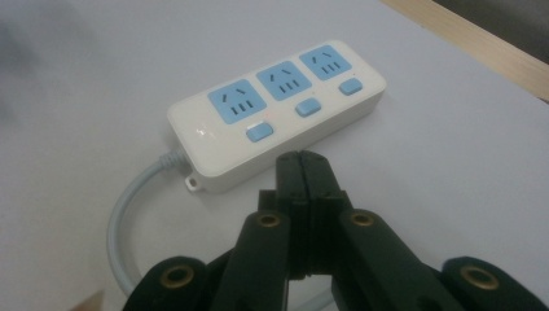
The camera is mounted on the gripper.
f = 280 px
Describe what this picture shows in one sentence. A white power strip with three blue outlet panels and three blue switches lies on a pale surface, with a black gripper in front of it.
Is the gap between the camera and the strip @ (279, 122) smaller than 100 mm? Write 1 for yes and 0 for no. 0
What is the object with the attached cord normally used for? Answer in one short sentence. It is used to plug several electrical devices into one power source.
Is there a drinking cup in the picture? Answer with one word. No
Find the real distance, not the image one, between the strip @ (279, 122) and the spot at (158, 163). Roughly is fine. 88 mm.
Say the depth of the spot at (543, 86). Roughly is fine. 304 mm.
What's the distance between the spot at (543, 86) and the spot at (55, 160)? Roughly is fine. 474 mm.
